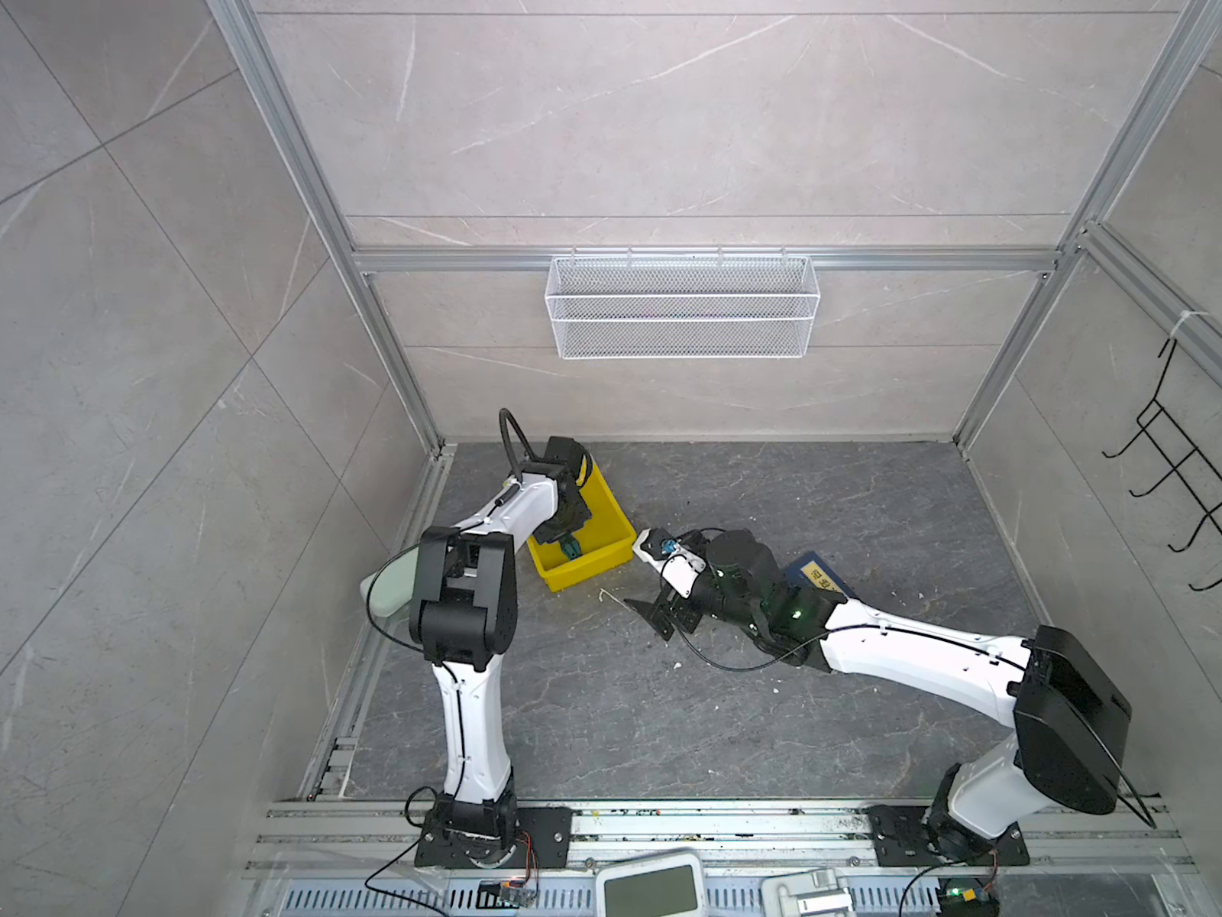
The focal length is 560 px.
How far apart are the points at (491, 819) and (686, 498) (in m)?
0.652
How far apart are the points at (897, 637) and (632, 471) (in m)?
0.740
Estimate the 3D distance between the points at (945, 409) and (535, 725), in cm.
103.8
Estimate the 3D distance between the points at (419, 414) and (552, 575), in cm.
52.3
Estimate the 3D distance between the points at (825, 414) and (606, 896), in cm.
95.6
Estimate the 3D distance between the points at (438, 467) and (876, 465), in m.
0.952
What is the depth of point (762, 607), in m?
0.603
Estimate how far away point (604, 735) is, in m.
0.837
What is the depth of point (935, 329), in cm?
106.5
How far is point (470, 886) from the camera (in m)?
0.717
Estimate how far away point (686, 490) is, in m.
1.149
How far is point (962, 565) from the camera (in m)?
1.037
